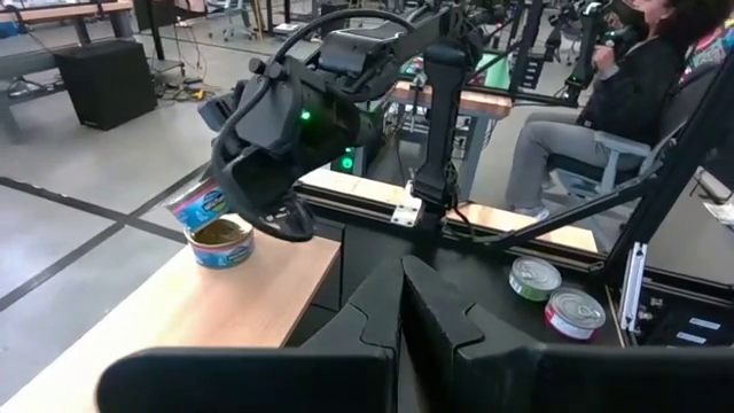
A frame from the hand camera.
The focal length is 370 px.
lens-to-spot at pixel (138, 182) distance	92.9 inches
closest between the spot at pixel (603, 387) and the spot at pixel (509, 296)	the spot at pixel (603, 387)
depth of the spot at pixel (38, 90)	109.7 inches
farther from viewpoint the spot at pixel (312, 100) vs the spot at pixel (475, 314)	the spot at pixel (312, 100)
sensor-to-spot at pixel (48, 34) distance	125.5 inches
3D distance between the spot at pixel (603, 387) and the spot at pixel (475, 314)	1.4 inches
